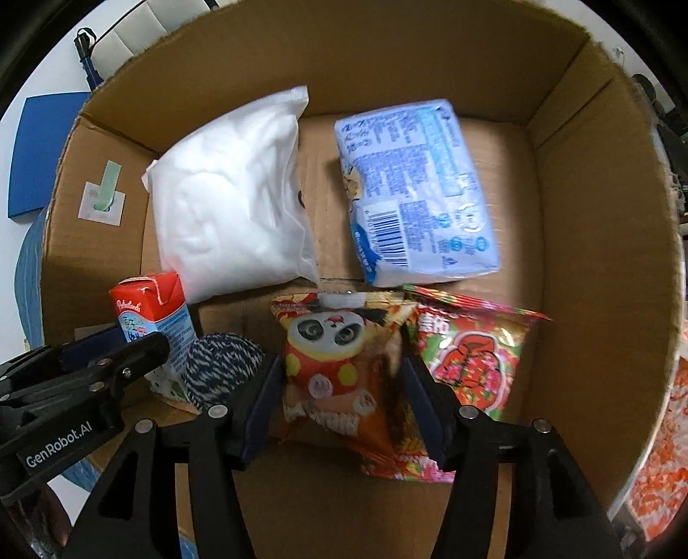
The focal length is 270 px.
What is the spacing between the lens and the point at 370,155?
13.4cm

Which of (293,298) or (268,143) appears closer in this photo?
(268,143)

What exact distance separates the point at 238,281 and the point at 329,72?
0.482 feet

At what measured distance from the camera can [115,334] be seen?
158mm

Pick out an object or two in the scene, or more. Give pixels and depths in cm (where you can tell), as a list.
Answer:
- box walls (602, 215)
- blue tissue pack (417, 194): 13.1 cm
- panda snack bag (336, 366): 12.8 cm
- red snack bag (469, 353): 14.1 cm

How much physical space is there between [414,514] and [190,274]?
0.681 feet

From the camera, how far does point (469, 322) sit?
0.466 ft

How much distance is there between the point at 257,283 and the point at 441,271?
0.357 feet

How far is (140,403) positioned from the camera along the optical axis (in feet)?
0.666

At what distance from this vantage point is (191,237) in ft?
0.460

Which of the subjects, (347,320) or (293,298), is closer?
(347,320)

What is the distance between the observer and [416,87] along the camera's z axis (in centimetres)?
12.9

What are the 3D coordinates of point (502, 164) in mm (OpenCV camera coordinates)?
(116, -93, 145)

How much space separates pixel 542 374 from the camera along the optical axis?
14.0cm

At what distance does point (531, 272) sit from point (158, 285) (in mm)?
249

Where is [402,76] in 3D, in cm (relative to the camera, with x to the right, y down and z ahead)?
(4.0, -13.7, 12.1)

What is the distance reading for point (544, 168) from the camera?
132mm
